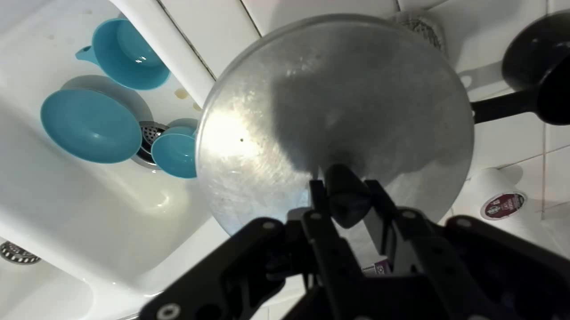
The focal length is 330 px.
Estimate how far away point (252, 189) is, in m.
0.180
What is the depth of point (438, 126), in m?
0.166
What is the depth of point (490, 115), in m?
0.265
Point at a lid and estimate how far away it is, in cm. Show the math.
Pixel: (333, 120)
Opposite edges: (198, 130), (472, 112)
Size in the image = √((472 − 198)² + (130 − 112)²) = 275 px
Physical size ≈ 13.8 cm
Depth = focal length × physical size ÷ size in the image = 330 × 13.8 ÷ 275 = 16.6 cm
